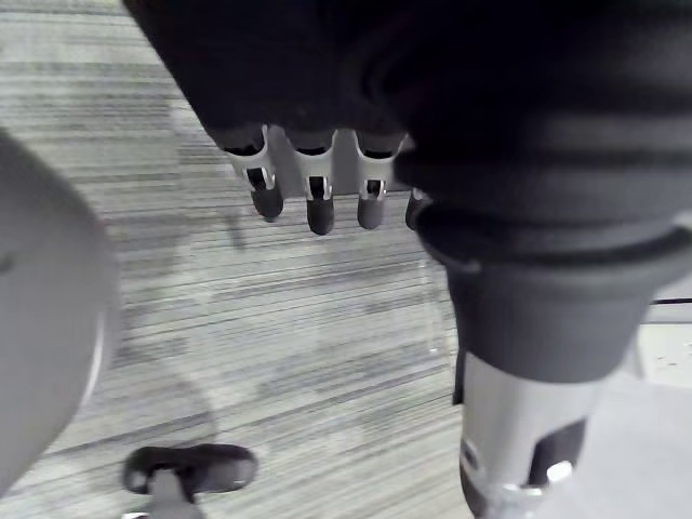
**Who is nearer to the camera, pixel (x=191, y=168) or pixel (x=411, y=301)?**
pixel (x=191, y=168)

**Who is nearer to the camera, pixel (x=233, y=311) or pixel (x=521, y=467)?**
pixel (x=521, y=467)

**Who is nearer to the camera, pixel (x=100, y=416) or pixel (x=240, y=141)?**
pixel (x=240, y=141)

**distance pixel (x=262, y=361) and pixel (x=233, y=311)**
0.091 m

**From the camera, how far is pixel (x=262, y=361)?**
0.510 m

**What's the spatial distance between pixel (x=521, y=467) and pixel (x=100, y=416)?**
0.534 m

